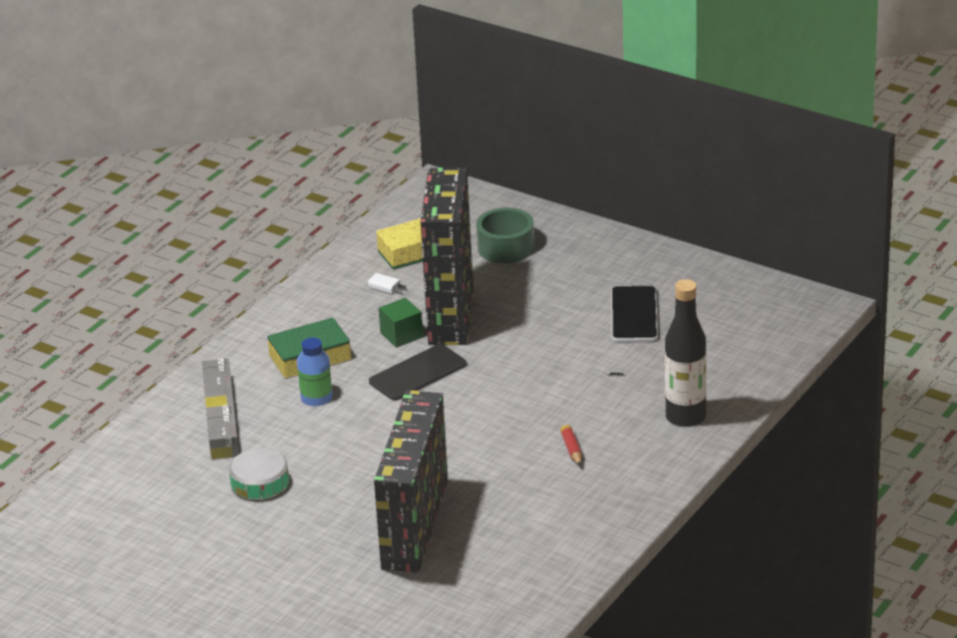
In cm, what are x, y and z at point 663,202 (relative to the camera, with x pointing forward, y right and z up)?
(455.9, 29.8, 18.7)

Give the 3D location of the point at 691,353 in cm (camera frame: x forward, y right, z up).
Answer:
(408.8, 30.8, -5.0)

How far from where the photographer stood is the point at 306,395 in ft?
13.899

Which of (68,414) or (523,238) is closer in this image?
(523,238)

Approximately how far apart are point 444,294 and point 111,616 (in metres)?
0.775

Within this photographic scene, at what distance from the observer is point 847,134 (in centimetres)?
428.3

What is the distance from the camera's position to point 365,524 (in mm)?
4003

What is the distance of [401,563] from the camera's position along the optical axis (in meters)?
3.905

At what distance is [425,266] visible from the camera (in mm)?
4282

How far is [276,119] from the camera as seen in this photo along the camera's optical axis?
6.727 meters

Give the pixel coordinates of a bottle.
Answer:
(314, 374)

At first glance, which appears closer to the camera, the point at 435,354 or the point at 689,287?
the point at 689,287

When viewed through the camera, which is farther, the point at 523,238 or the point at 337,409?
the point at 523,238

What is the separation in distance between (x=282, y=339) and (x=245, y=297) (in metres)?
1.856

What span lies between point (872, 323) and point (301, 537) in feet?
3.372

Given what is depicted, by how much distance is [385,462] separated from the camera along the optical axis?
3.863 meters

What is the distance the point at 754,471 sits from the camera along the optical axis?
186.90 inches

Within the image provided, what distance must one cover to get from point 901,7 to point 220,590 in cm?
346.1
